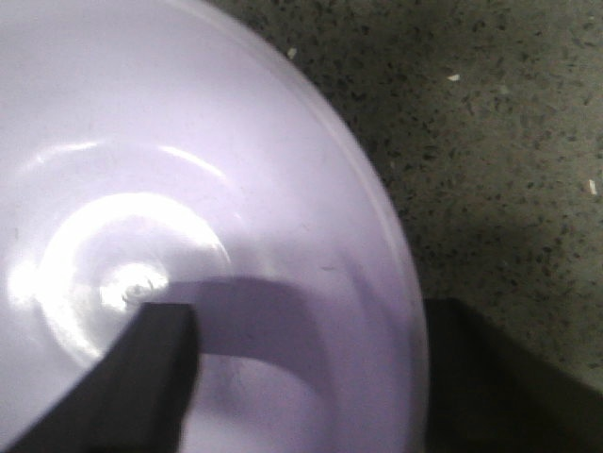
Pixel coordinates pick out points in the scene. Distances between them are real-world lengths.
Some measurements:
The distance separating pixel 436,220 and pixel 218,165 is roughly 6.4 centimetres.
The distance separating pixel 433,204 and pixel 405,206 is roughly 0.8 centimetres.
The distance separating pixel 519,21 and pixel 275,47 is roughly 6.9 centimetres.
Seen from the camera, of pixel 436,220 and pixel 138,341 the further one is pixel 436,220.
The distance from the camera to pixel 275,47 comes out to 13.2 centimetres.
